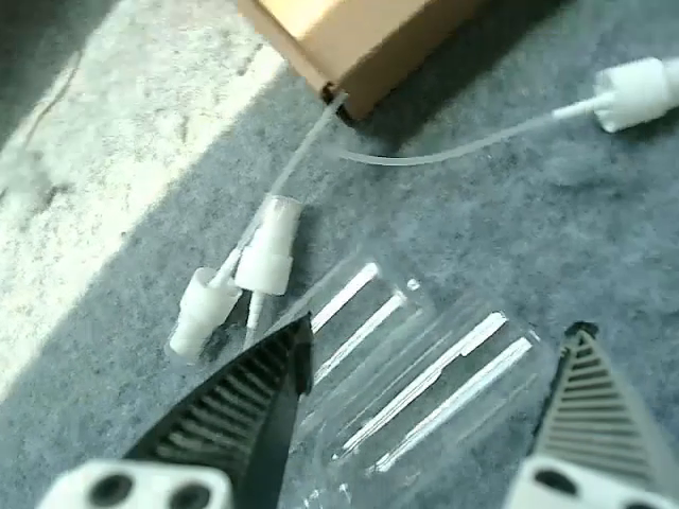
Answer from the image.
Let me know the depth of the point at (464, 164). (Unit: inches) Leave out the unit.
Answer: 7.5
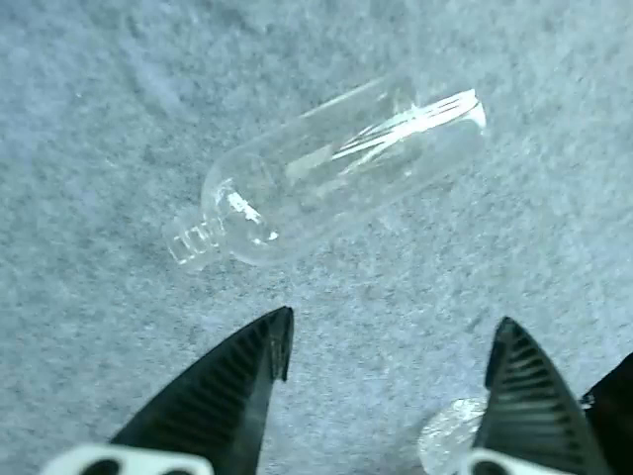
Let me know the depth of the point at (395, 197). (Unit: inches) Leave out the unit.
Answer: 7.6
